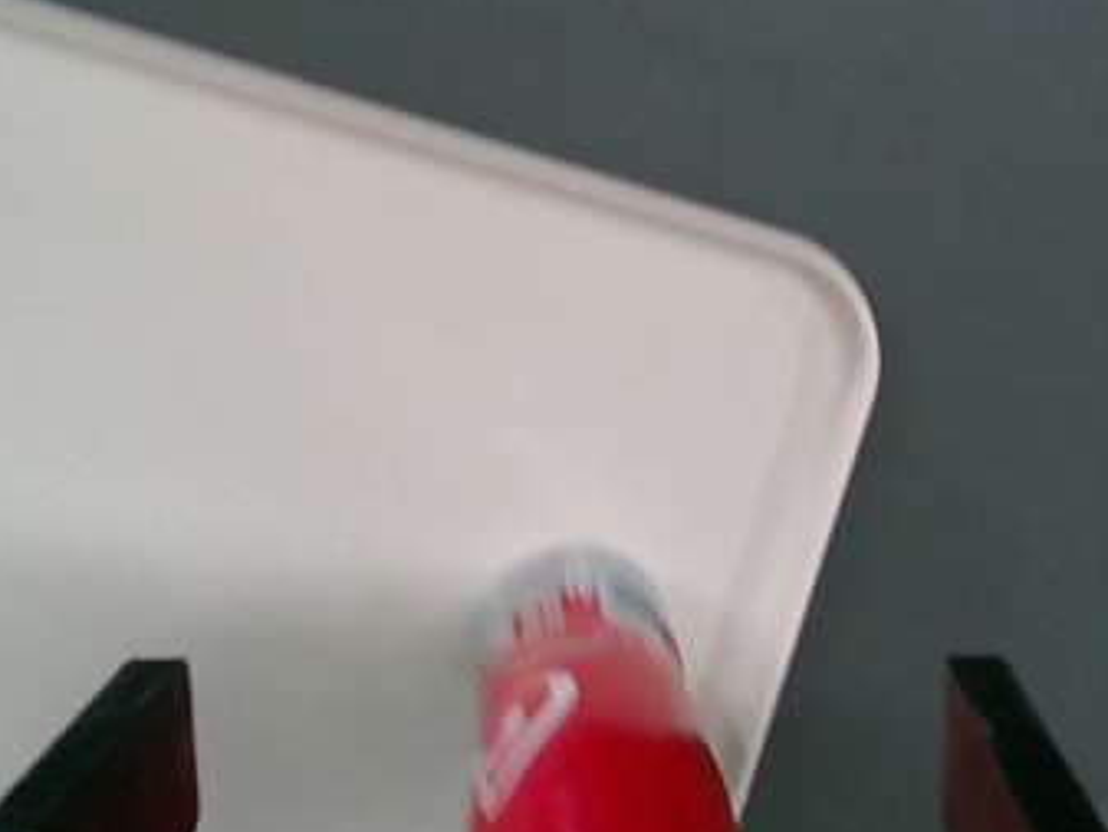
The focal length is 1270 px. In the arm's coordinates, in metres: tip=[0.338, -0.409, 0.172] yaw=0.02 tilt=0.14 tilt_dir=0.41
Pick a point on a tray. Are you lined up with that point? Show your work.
Tray: pixel (60, 442)
Spot straight below the gripper: (510, 402)
Gap right in the picture ≈ -0.112 m
Gap up in the picture ≈ -0.005 m
Picture right, in the arm's axes = (cos(yaw), sin(yaw)) = (cos(0.02), sin(0.02)) = (1.000, 0.020)
Picture up, in the arm's axes = (-sin(yaw), cos(yaw)) = (-0.020, 1.000)
Move = gap right × picture right + gap up × picture up = -0.112 × (1.000, 0.020) + (-0.005) × (-0.020, 1.000) = (-0.112, -0.007) m
New position = tip + move = (0.338, -0.409) + (-0.112, -0.007) = (0.226, -0.416) m
Distance to move = √((-0.112)² + (-0.007)²) = 0.112 m
Lined up (within 0.02 m)? 0.112 ≥ 0.02, so no
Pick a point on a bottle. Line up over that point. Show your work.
Bottle: pixel (600, 817)
Spot straight below the gripper: (510, 402)
Gap right in the picture ≈ 0.011 m
Gap up in the picture ≈ -0.052 m
Picture right, in the arm's axes = (cos(yaw), sin(yaw)) = (cos(0.02), sin(0.02)) = (1.000, 0.020)
Picture up, in the arm's axes = (-sin(yaw), cos(yaw)) = (-0.020, 1.000)
Move = gap right × picture right + gap up × picture up = 0.011 × (1.000, 0.020) + (-0.052) × (-0.020, 1.000) = (0.012, -0.052) m
New position = tip + move = (0.338, -0.409) + (0.012, -0.052) = (0.350, -0.461) m
Distance to move = √(0.012² + (-0.052)²) = 0.053 m
Already lined up (within 0.02 m)? 0.053 ≥ 0.02, so no
